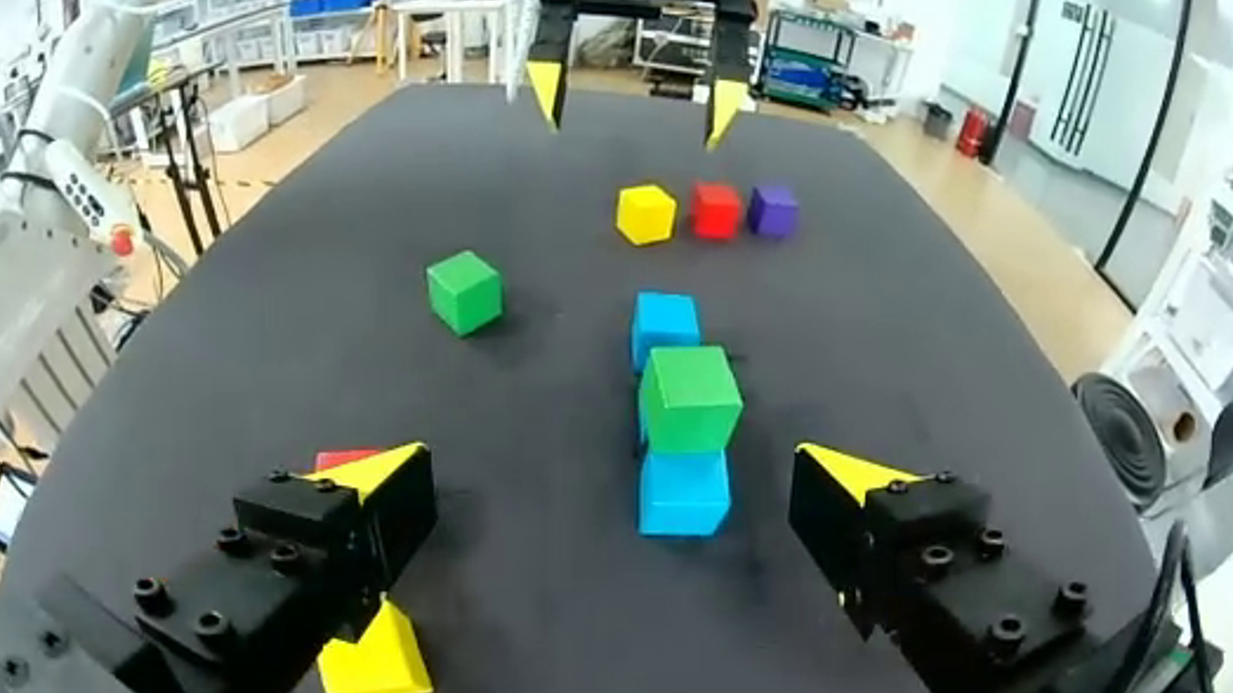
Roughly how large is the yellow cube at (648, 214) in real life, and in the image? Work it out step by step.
Physical size ≈ 4.2 cm
Endpoints: (616, 214), (675, 214)
Size in the image = 675 - 616 = 59 px
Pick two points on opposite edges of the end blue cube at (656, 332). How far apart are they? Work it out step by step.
Physical size ≈ 3.2 cm
Endpoints: (633, 332), (699, 332)
Size in the image = 699 - 633 = 66 px
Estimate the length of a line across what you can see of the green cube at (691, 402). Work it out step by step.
Physical size ≈ 3.9 cm
Endpoints: (691, 347), (691, 451)
Size in the image = 451 - 347 = 104 px
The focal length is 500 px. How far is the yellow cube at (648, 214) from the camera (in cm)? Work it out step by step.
Depth = focal length × physical size / size in the image = 500 × 4.2 / 59 = 35.6 cm
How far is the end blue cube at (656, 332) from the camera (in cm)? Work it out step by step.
Depth = focal length × physical size / size in the image = 500 × 3.2 / 66 = 24.2 cm
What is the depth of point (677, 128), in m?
0.56
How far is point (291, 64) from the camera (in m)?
3.46
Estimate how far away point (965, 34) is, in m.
3.61
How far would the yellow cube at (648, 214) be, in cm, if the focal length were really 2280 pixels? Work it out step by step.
Depth = focal length × physical size / size in the image = 2280 × 4.2 / 59 = 162.3 cm
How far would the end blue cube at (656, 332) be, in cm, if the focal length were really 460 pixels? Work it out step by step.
Depth = focal length × physical size / size in the image = 460 × 3.2 / 66 = 22.3 cm
